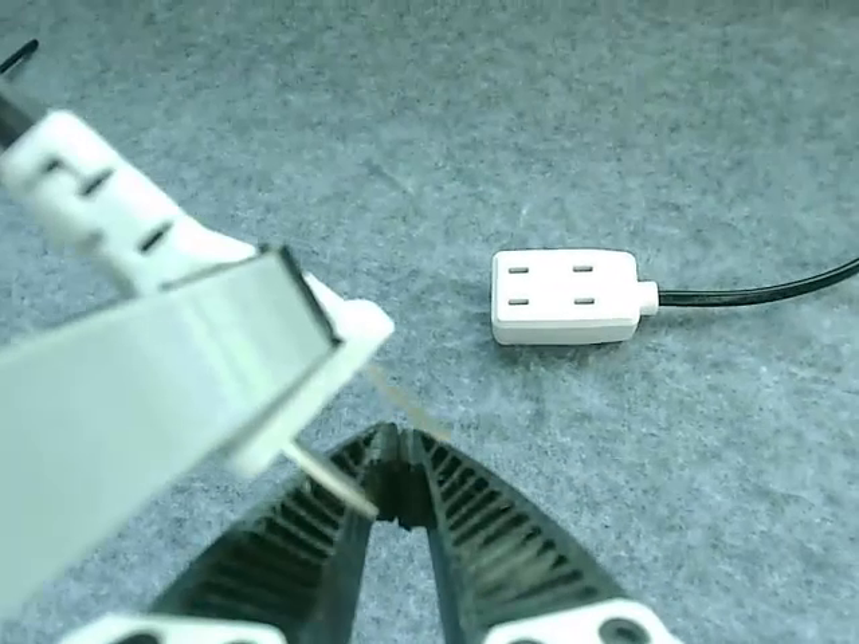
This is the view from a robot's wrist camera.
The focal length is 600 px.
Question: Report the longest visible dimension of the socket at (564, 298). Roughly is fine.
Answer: 57 millimeters

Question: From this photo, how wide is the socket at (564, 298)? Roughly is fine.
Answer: 33 millimeters

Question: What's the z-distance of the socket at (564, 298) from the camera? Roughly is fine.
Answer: 204 millimeters

